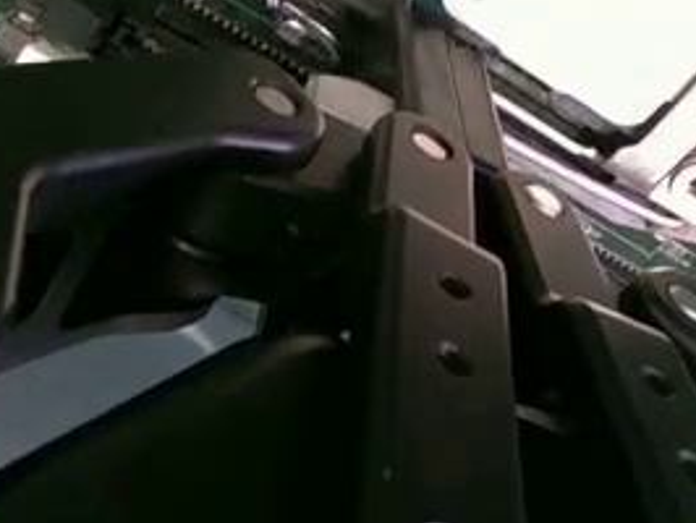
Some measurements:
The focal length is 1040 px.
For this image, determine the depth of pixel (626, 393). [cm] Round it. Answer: 9 centimetres
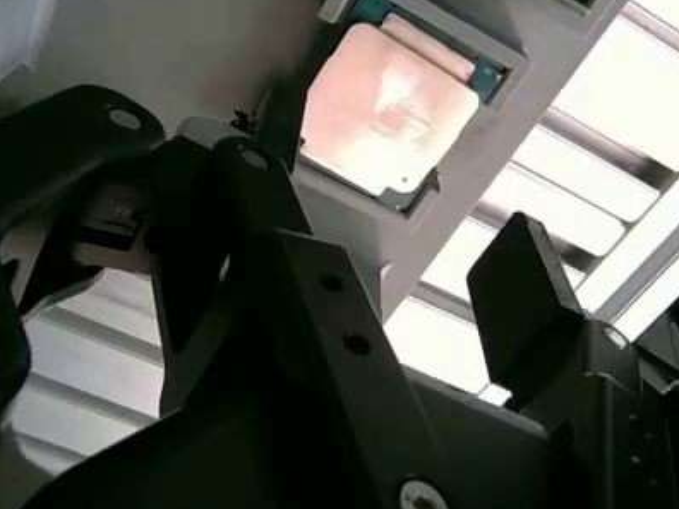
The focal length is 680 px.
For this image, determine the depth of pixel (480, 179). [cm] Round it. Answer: 22 centimetres
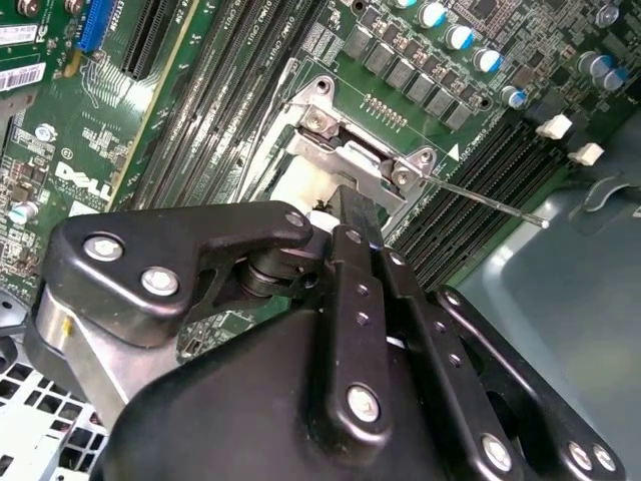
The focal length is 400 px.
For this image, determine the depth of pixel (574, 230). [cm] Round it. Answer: 18 centimetres
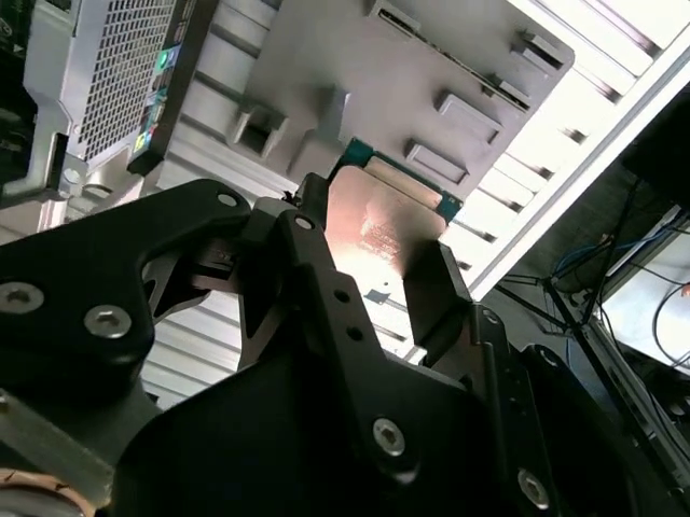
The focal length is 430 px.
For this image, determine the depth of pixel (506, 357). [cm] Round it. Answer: 10 centimetres
